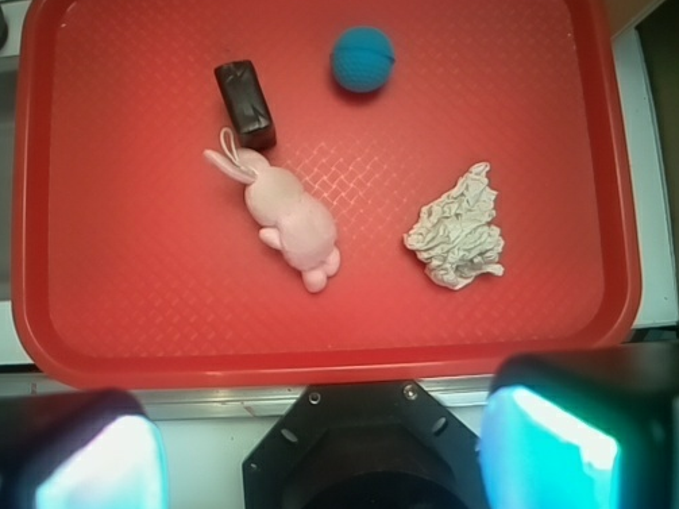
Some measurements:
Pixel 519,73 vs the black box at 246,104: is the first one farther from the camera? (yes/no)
yes
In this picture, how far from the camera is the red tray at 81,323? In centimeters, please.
approximately 28.3 centimeters
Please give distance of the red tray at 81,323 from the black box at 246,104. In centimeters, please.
approximately 17.8 centimeters
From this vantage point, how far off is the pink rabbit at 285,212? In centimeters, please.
approximately 25.7 centimeters
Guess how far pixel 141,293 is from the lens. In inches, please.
approximately 11.3 inches
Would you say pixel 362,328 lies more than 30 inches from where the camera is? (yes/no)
no
